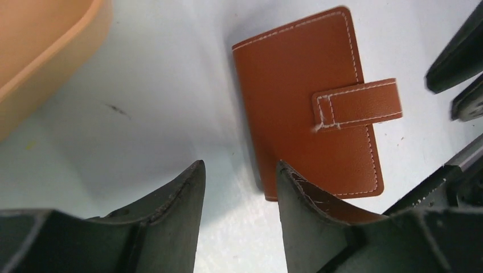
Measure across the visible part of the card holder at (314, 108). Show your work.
True size ≈ 8.2 cm
Edges: (249, 125), (397, 92)
Size in the image = √((397 - 249)² + (125 - 92)²) = 152 px
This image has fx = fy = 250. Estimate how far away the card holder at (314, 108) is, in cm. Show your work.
Distance from the camera = focal length · true size / size in the image = 250 · 8.2 / 152 = 13.5 cm
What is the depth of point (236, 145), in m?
0.17
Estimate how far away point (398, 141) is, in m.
0.23
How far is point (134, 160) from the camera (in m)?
0.14
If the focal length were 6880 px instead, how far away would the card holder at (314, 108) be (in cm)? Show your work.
Distance from the camera = focal length · true size / size in the image = 6880 · 8.2 / 152 = 371.2 cm
